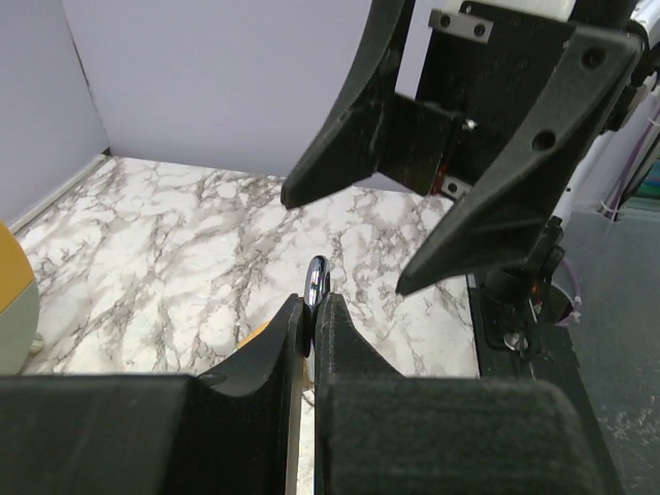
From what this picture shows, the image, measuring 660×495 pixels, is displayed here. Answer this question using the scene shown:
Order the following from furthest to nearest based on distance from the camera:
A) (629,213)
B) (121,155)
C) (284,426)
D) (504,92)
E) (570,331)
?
(121,155)
(629,213)
(570,331)
(504,92)
(284,426)

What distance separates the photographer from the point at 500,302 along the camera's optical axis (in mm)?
567

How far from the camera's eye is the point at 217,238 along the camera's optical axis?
655mm

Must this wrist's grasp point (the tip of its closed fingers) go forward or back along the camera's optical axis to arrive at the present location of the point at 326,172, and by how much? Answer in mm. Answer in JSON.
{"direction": "forward", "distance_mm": 64}

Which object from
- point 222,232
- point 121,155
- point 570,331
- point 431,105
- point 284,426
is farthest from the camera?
point 121,155

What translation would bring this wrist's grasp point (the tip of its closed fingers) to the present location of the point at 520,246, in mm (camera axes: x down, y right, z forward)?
(-21, 97, 45)

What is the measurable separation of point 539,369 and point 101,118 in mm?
925

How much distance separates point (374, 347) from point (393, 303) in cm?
8.2

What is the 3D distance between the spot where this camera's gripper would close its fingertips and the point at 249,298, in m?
0.431

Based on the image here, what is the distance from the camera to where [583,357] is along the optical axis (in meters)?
0.518

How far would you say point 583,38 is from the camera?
14.9cm

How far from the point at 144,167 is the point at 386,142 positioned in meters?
0.712

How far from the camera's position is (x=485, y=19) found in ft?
0.616

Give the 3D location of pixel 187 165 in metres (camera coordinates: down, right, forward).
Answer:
(-0.179, -0.301, 0.826)

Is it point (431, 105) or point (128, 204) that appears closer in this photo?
point (431, 105)

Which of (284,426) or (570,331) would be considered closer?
(284,426)

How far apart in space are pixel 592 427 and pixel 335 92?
63.7cm

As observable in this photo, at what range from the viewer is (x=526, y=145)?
15.9cm

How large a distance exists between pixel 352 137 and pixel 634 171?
2.418ft

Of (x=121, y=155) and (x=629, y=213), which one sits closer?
(x=629, y=213)

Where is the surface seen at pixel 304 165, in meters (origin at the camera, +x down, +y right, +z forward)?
(-0.044, -0.015, 0.203)

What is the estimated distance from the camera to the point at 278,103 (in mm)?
767

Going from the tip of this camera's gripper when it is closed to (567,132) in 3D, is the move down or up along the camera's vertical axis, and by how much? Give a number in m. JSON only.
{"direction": "up", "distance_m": 0.064}

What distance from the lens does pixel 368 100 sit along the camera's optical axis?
211 mm

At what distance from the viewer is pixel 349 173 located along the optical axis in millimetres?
229

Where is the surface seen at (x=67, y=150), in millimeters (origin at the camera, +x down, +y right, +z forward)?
(-197, -509, 765)

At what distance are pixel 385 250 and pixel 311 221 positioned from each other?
0.140 meters
